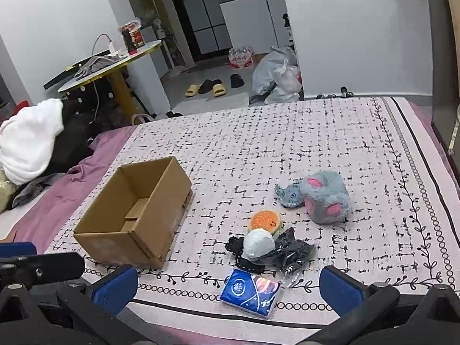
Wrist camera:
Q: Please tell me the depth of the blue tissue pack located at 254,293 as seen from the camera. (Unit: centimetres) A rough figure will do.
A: Estimated at 37 cm.
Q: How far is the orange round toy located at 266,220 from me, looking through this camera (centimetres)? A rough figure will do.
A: It's about 45 cm away.
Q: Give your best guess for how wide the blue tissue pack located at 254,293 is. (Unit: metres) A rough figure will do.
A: roughly 0.07 m
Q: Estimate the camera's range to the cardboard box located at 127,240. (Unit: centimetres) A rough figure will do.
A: Somewhere near 41 cm.
